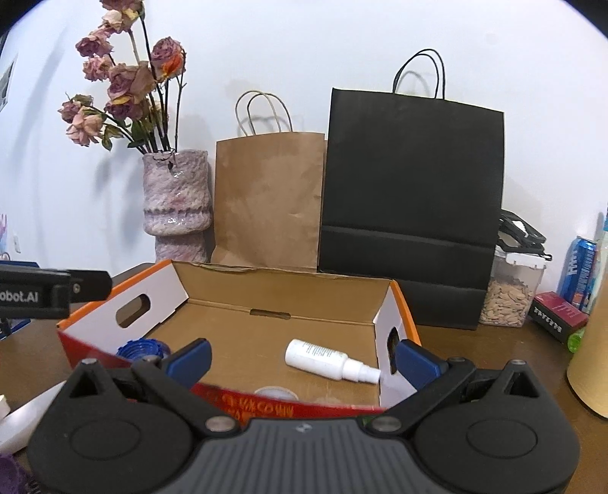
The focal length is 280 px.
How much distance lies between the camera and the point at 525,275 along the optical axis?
1.106 feet

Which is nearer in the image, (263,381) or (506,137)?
(263,381)

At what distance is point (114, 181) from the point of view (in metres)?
0.595

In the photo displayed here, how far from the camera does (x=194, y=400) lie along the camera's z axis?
0.211 ft

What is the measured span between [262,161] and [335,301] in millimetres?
254

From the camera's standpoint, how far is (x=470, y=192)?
0.322 m

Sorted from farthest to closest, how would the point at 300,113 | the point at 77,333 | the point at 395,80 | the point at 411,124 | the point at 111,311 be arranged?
the point at 300,113
the point at 395,80
the point at 411,124
the point at 111,311
the point at 77,333

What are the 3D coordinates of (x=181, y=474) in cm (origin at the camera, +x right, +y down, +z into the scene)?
(-2.2, 3.6, 3.8)

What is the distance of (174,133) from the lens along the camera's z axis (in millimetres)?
494

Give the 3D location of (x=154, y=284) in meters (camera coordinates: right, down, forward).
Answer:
(-0.209, 0.013, 0.354)

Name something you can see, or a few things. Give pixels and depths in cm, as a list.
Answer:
- seed jar (509, 293): 35.6 cm
- white spray bottle (323, 357): 27.4 cm
- black paper bag (410, 213): 35.6 cm

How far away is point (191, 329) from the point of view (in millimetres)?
350

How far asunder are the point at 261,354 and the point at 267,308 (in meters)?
0.099

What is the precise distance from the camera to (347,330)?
1.224 ft

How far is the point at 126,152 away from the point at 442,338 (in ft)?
2.558

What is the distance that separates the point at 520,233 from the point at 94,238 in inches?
39.84

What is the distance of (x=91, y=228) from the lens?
2.198 ft

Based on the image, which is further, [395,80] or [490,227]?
[395,80]
